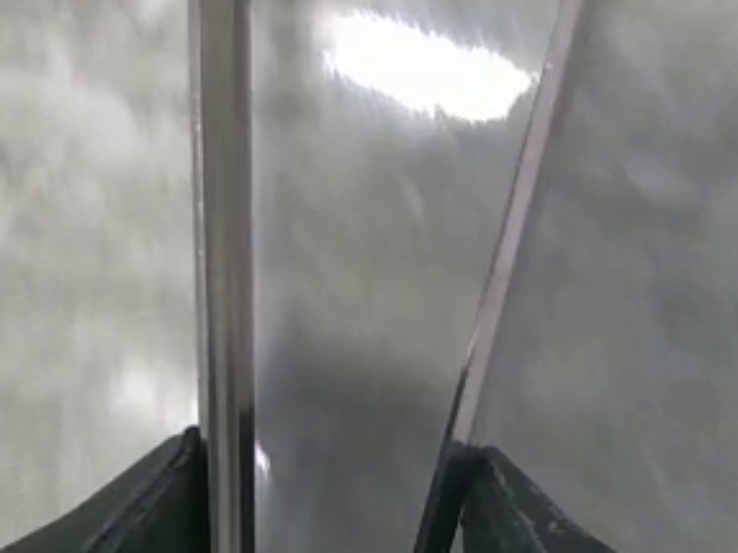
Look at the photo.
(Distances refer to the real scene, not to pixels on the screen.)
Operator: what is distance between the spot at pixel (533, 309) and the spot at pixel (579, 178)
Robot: Around 21 mm
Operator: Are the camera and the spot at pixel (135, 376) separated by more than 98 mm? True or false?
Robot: True
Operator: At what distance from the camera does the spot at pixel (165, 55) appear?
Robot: Around 163 mm
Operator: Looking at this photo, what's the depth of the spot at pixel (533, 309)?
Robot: Around 157 mm
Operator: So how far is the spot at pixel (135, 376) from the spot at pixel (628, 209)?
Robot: Around 85 mm
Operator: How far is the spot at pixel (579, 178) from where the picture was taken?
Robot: Around 154 mm
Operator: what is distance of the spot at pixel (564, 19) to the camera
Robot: Around 152 mm
